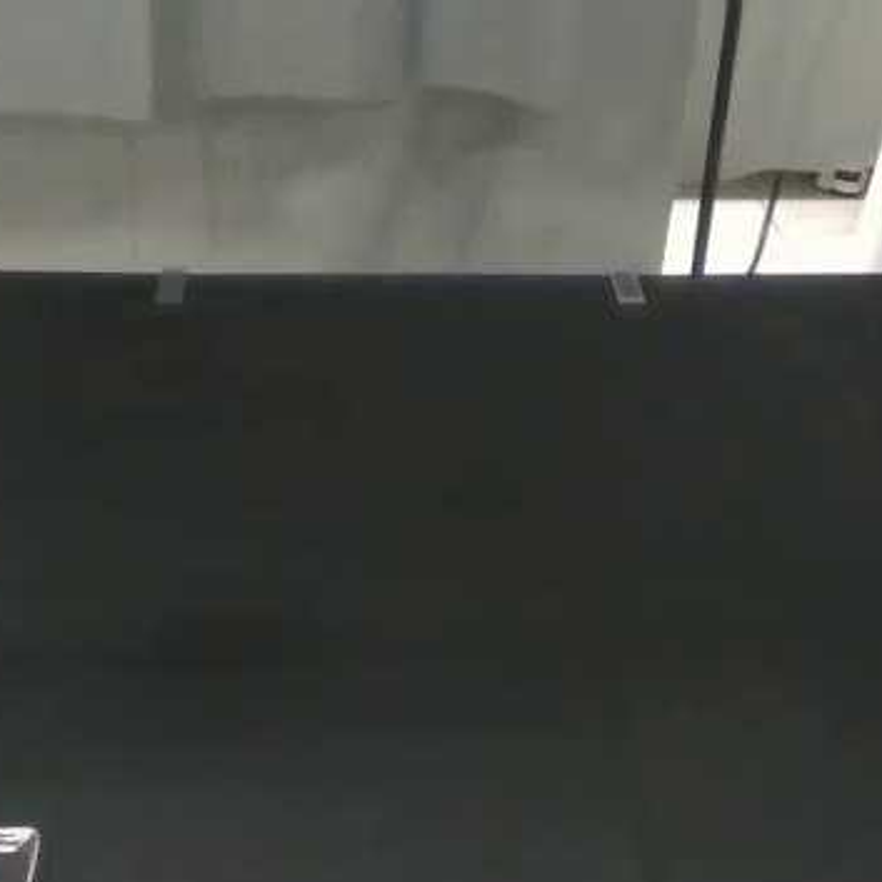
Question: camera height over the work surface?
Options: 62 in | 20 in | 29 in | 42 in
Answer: 20 in

